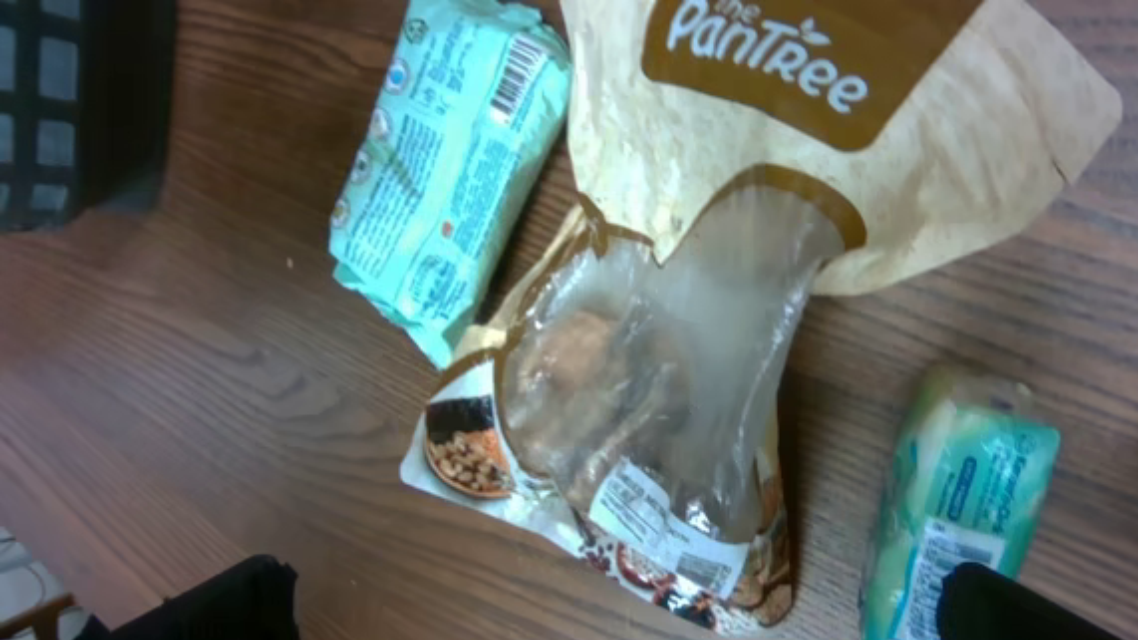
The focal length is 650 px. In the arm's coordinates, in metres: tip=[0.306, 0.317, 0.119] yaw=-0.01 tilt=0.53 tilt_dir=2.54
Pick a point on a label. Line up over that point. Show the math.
Label: at (822, 62)
Where the gripper would land: (769, 454)
Gap right in the picture: about 0.011 m
Gap up in the picture: about 0.091 m
Picture right, in the arm's axes = (cos(yaw), sin(yaw)) = (cos(-0.01), sin(-0.01)) = (1.000, -0.010)
Picture up, in the arm's axes = (-sin(yaw), cos(yaw)) = (0.010, 1.000)
Move = gap right * picture right + gap up * picture up = 0.011 * (1.000, -0.010) + 0.091 * (0.010, 1.000) = (0.012, 0.091) m
Target = tip + move = (0.306, 0.317) + (0.012, 0.091) = (0.318, 0.408) m
Distance to move = sqrt(0.012^2 + 0.091^2) = 0.092 m
Lined up to begin with (within 0.02 m)? 0.092 >= 0.02, so no
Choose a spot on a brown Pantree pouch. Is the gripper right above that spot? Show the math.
Brown Pantree pouch: at (822, 142)
Where the gripper would land: (769, 454)
Gap right in the picture: about 0.012 m
Gap up in the picture: about 0.073 m
Picture right, in the arm's axes = (cos(yaw), sin(yaw)) = (cos(-0.01), sin(-0.01)) = (1.000, -0.010)
Picture up, in the arm's axes = (-sin(yaw), cos(yaw)) = (0.010, 1.000)
Move = gap right * picture right + gap up * picture up = 0.012 * (1.000, -0.010) + 0.073 * (0.010, 1.000) = (0.013, 0.073) m
Target = tip + move = (0.306, 0.317) + (0.013, 0.073) = (0.319, 0.390) m
Distance to move = sqrt(0.013^2 + 0.073^2) = 0.074 m
Lined up (within 0.02 m)? 0.074 >= 0.02, so no
